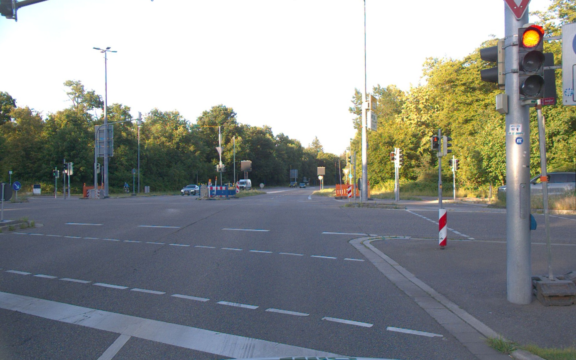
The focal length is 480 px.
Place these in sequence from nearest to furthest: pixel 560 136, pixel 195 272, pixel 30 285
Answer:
pixel 30 285, pixel 195 272, pixel 560 136

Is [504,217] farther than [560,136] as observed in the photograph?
No

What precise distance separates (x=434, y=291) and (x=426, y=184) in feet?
145

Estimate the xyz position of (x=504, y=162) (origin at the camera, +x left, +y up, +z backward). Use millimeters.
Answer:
(-18125, 1230, -41500)

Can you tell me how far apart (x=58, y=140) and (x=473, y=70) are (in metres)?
53.0

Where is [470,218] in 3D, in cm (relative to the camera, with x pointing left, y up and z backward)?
(-599, -133, -1632)

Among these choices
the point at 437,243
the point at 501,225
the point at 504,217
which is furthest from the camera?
the point at 504,217

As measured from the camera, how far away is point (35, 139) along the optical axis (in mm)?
66985

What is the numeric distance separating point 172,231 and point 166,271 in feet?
19.7

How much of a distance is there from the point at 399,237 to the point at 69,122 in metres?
76.2

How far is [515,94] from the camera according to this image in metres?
5.94

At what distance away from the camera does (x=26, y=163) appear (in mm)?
64559

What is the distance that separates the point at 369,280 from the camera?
7.26m

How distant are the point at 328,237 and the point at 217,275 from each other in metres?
5.05

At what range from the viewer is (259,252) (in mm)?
9759

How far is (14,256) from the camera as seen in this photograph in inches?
374

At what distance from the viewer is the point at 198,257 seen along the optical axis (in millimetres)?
9195

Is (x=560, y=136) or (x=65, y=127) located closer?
(x=560, y=136)

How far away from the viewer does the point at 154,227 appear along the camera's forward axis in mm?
15016

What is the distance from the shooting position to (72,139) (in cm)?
6448

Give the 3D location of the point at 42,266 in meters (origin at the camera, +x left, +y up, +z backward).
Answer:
(4.39, -1.49, -8.49)

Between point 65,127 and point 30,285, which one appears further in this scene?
point 65,127

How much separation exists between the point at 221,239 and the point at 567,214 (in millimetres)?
12615
